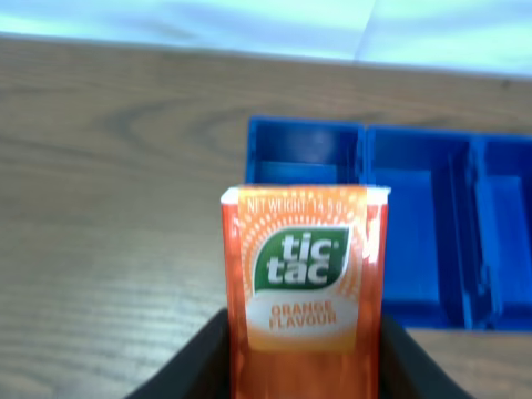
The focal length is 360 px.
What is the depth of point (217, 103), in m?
0.400
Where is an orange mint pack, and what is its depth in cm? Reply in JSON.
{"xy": [305, 282], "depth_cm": 7.3}
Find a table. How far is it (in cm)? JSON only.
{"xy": [82, 222], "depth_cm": 34.4}
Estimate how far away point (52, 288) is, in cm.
32.3
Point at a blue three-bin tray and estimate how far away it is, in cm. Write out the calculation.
Pixel: (527, 316)
Opposite edges: (425, 327), (439, 130)
Apparent size = √((439 − 425)² + (327 − 130)²) = 197 px
Real size ≈ 17.8 cm
Depth = focal length × real size / apparent size = 360 × 17.8 / 197 = 32.5 cm
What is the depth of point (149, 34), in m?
0.383
